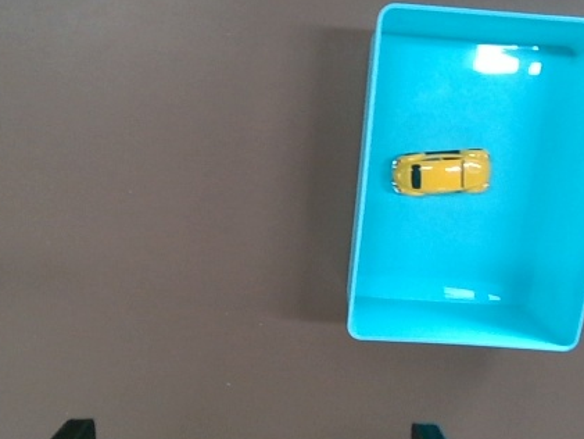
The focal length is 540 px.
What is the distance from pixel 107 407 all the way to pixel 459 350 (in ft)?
1.47

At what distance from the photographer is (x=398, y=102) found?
595mm

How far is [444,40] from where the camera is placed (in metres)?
0.58

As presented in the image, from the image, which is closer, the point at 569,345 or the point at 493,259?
the point at 569,345

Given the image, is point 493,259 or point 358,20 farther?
point 493,259

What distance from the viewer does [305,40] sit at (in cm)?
58.3

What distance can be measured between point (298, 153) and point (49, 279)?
333 mm

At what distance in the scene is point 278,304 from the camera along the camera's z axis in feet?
2.11

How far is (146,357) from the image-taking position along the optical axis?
25.94 inches

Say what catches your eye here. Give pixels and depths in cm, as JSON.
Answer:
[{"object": "yellow beetle car", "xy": [441, 172], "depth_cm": 57.5}, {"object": "turquoise bin", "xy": [540, 210], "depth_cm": 60.9}]

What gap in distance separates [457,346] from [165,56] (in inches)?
18.92

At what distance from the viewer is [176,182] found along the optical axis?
0.61 m

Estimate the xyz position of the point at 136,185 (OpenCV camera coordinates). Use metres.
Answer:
(-0.177, -0.039, 0.615)

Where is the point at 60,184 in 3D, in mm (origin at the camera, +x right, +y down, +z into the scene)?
(-265, -40, 614)

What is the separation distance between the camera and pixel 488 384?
0.67 m

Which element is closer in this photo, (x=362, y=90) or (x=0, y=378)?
(x=362, y=90)

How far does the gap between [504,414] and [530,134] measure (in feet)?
1.16

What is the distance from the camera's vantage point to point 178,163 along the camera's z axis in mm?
610
